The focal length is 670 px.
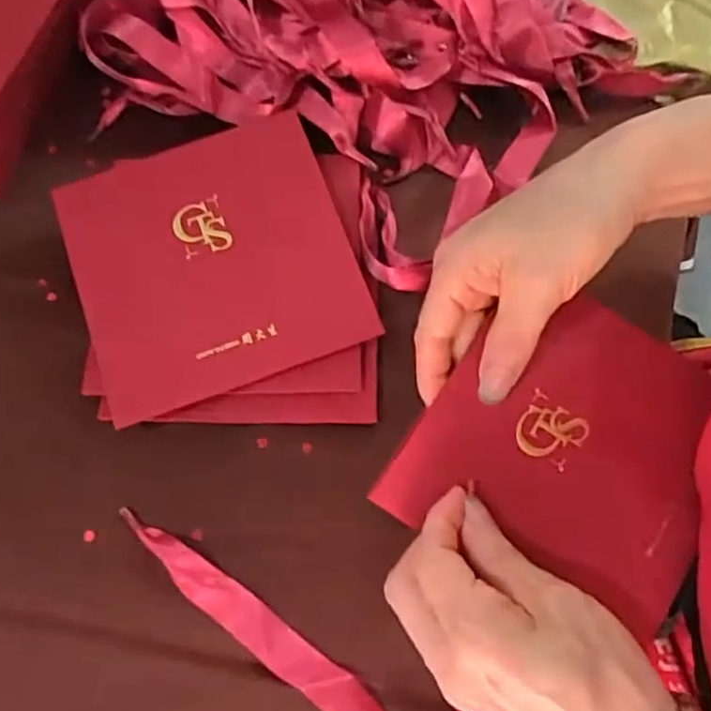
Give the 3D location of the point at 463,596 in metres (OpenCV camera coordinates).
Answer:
(0.039, 0.087, 0.242)

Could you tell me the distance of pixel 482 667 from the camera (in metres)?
0.230

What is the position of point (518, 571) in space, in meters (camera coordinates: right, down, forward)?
(0.062, 0.082, 0.255)

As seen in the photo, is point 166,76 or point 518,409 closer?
point 518,409

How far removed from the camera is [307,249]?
1.129 feet

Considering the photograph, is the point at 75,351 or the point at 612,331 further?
the point at 75,351

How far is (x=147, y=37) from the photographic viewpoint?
0.392m

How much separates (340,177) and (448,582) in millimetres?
225

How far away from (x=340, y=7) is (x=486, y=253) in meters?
0.190

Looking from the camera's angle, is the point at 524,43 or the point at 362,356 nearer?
the point at 362,356

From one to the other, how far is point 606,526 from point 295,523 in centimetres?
14.5

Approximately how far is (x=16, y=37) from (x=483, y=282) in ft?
1.020

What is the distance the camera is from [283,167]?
356 millimetres

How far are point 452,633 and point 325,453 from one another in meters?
0.120

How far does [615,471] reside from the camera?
31.1 cm

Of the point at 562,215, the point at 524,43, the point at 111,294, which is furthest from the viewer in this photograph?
the point at 524,43

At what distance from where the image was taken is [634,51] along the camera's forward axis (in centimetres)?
41.3

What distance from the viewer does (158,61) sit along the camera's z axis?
1.289ft

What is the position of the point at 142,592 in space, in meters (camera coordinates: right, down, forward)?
(-0.101, 0.112, 0.315)

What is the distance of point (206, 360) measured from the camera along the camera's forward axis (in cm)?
33.4

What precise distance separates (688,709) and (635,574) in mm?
72

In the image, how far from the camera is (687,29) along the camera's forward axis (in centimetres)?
42.3

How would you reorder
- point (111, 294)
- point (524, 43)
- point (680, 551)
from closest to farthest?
point (680, 551) → point (111, 294) → point (524, 43)
